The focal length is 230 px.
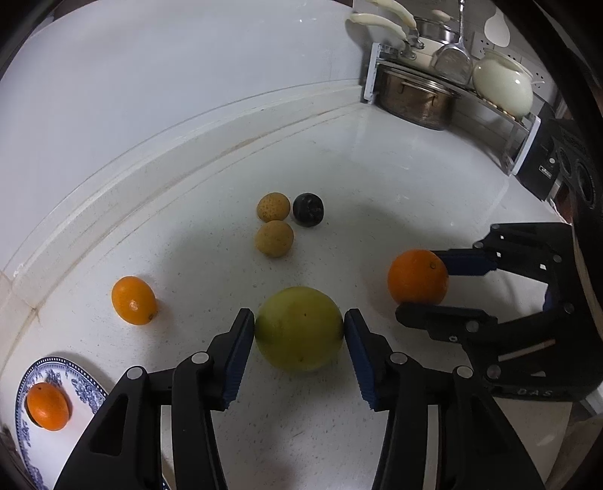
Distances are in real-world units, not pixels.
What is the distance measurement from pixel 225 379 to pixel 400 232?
7.44 inches

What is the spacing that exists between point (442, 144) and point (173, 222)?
477 mm

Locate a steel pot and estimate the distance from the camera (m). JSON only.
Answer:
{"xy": [418, 98], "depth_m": 0.352}

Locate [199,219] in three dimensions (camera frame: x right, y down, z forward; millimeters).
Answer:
(-92, -34, 198)

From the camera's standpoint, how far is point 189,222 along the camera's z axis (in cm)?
19.6

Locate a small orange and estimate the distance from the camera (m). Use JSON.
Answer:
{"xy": [134, 300], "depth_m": 0.121}

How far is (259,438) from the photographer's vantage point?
100 mm

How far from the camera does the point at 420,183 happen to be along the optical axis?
254 millimetres

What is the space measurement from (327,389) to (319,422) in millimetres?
22

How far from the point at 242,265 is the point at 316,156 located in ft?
0.581

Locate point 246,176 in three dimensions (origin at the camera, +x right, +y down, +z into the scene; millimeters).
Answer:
(-58, -88, 240)

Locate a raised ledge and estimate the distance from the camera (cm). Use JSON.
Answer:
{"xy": [188, 127], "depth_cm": 21.4}

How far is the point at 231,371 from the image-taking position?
7.3 centimetres

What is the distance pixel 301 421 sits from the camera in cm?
10.8

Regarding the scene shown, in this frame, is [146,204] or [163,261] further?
[146,204]

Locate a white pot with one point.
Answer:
(503, 88)

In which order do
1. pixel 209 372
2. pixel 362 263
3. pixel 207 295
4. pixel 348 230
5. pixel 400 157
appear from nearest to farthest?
pixel 209 372
pixel 207 295
pixel 362 263
pixel 348 230
pixel 400 157

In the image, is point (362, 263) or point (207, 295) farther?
point (362, 263)

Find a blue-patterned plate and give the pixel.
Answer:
[81,384]

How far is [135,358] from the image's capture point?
4.73 inches

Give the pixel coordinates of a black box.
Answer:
(543,166)

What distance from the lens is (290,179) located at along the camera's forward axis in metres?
0.238

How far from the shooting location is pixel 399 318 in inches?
4.89
